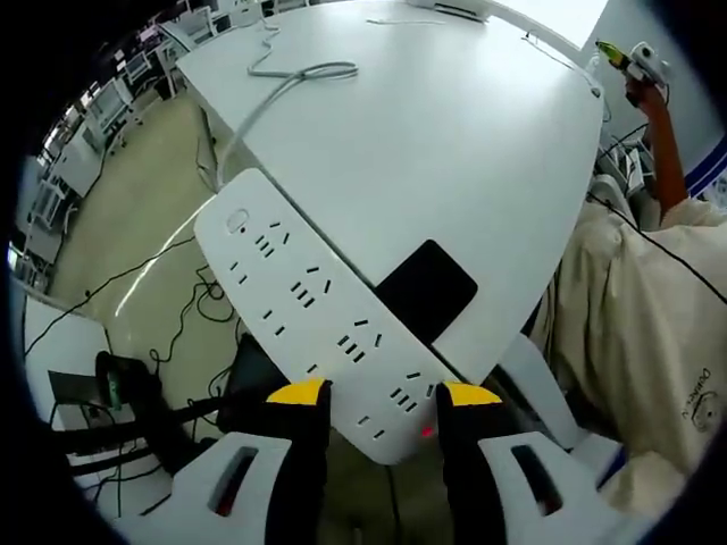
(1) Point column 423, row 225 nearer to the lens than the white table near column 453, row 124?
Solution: Yes.
